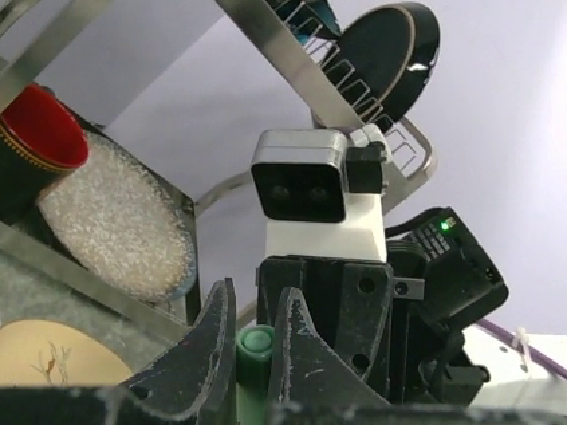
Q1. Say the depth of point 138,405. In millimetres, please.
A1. 40 mm

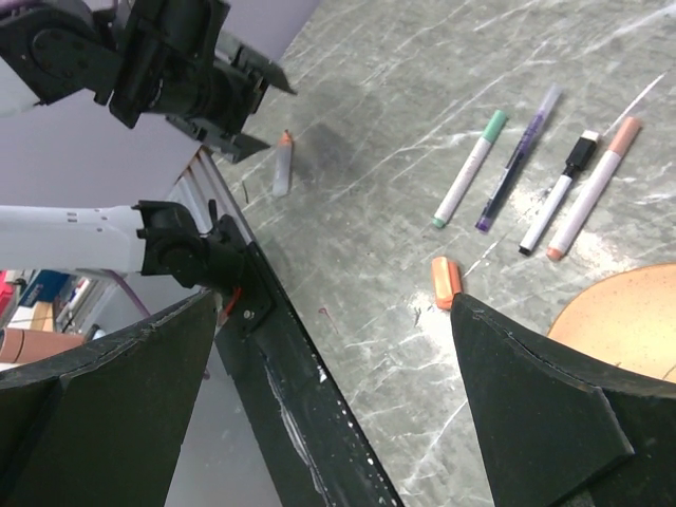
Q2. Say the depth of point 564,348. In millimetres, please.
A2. 92 mm

